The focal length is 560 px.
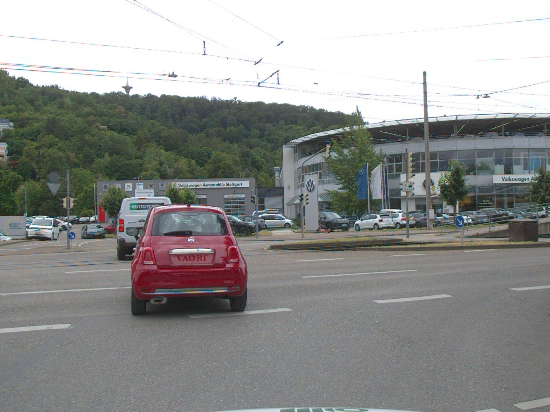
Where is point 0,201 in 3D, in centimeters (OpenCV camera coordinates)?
(-3597, -64, 7412)

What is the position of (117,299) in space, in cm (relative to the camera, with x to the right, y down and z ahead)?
(-256, 145, 915)

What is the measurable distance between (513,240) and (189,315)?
16382 mm

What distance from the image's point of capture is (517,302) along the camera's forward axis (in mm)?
8770

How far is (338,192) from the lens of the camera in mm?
72235

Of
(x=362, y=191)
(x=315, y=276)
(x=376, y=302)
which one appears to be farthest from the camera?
(x=362, y=191)

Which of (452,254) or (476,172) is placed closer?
(452,254)

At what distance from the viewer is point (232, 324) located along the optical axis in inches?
287

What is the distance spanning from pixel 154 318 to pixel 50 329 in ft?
4.18

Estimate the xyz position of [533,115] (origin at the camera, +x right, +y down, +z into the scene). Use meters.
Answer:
(32.69, -10.96, 68.99)

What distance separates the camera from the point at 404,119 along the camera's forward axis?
73111 millimetres

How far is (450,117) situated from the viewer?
2732 inches

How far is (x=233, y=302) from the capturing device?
7560mm

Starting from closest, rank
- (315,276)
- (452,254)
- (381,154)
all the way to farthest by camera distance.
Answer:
(315,276)
(452,254)
(381,154)

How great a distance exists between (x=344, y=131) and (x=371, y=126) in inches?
246

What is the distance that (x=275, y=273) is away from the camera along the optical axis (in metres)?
12.7

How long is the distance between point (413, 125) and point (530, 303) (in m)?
69.5

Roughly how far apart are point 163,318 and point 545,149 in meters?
73.3

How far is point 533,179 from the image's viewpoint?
230 ft

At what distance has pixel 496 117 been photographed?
69126 mm

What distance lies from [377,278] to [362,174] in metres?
54.1

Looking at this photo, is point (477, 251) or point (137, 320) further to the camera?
point (477, 251)

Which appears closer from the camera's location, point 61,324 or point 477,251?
point 61,324
